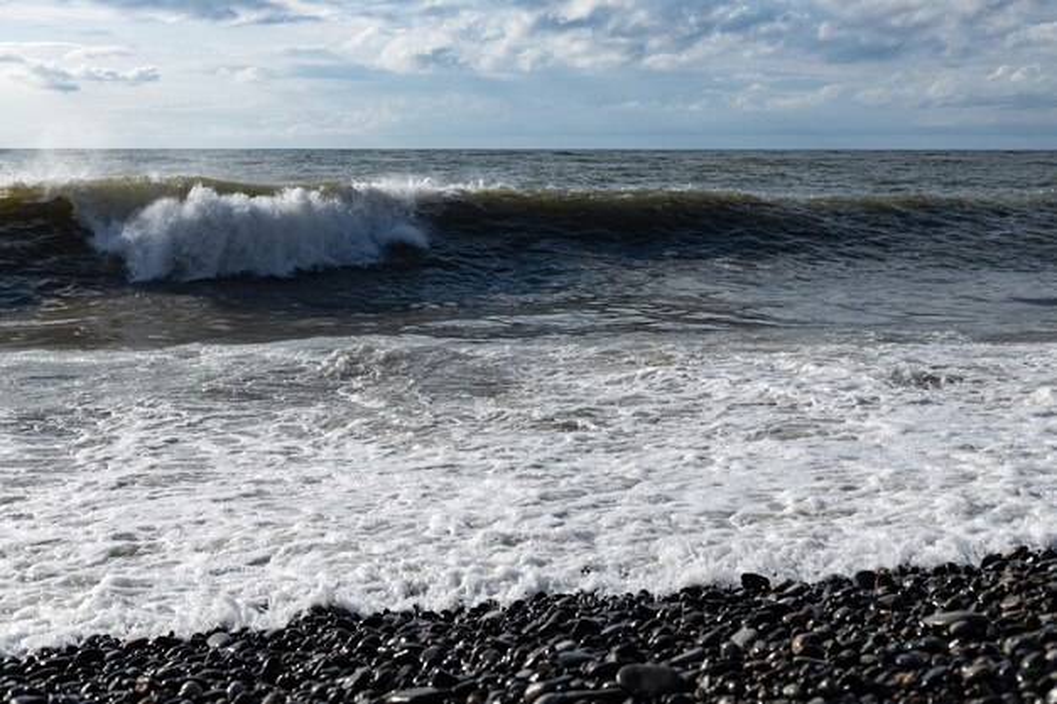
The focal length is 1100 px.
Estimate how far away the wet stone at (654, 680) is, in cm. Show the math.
Endpoints: (616, 680), (683, 680)
Physical span ≈ 22.6 cm
Span in pixels = 683 - 616 = 67 px
Distance from the camera = focal length * physical span / span in pixels = 1100 * 22.6 / 67 = 371.0 cm
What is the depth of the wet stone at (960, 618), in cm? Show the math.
Endpoints: (923, 622), (988, 617)
Physical span ≈ 23.8 cm
Span in pixels = sqrt((988 - 923)^2 + (622 - 617)^2) = 65 px
Distance from the camera = focal length * physical span / span in pixels = 1100 * 23.8 / 65 = 402.8 cm
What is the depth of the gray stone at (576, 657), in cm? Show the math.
Endpoints: (558, 660), (594, 654)
Physical span ≈ 13.0 cm
Span in pixels = sqrt((594 - 558)^2 + (660 - 654)^2) = 36 px
Distance from the camera = focal length * physical span / span in pixels = 1100 * 13.0 / 36 = 397.2 cm
